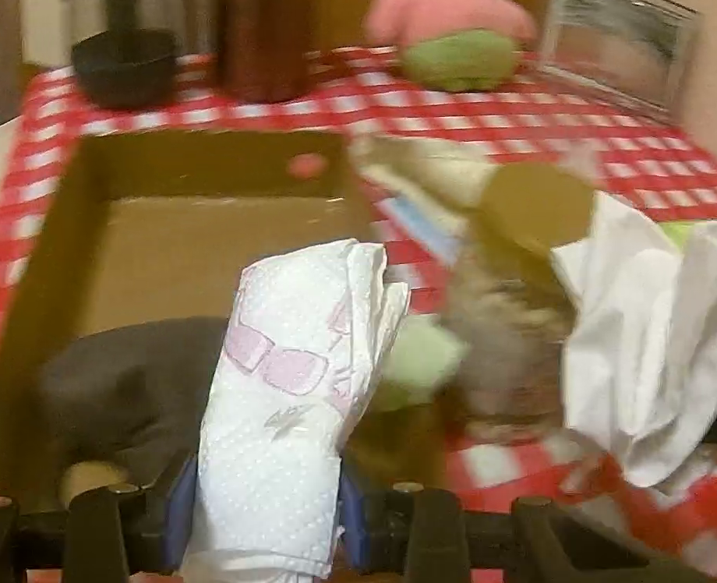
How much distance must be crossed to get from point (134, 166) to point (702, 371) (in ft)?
1.371

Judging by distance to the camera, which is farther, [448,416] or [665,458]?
[448,416]

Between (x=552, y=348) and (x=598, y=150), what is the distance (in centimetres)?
43.5

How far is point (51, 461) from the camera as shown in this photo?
0.895ft

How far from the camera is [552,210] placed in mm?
280

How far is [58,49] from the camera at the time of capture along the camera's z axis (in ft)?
3.516

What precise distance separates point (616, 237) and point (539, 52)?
63.8 centimetres

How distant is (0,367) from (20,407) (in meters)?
0.029

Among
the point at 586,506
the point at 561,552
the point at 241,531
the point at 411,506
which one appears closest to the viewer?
the point at 561,552

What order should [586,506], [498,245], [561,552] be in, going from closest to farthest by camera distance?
[561,552], [498,245], [586,506]

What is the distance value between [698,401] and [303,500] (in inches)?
4.35

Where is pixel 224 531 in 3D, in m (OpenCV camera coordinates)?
(-0.030, 0.056, 0.126)

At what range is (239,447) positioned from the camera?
0.457ft

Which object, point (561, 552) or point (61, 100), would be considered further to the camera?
point (61, 100)

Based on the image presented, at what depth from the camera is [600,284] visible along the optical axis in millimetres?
180

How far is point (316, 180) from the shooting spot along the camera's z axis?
18.61 inches

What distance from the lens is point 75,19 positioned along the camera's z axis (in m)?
0.499

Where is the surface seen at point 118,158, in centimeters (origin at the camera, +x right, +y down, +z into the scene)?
(-18.7, -10.8, 42.6)

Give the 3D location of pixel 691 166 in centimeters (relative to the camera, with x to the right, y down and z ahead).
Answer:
(43.1, -16.1, 64.4)

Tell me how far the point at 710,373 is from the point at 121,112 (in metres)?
0.584

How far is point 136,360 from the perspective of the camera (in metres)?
0.257

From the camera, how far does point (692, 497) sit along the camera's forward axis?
0.313 metres

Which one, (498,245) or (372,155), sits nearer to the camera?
(498,245)
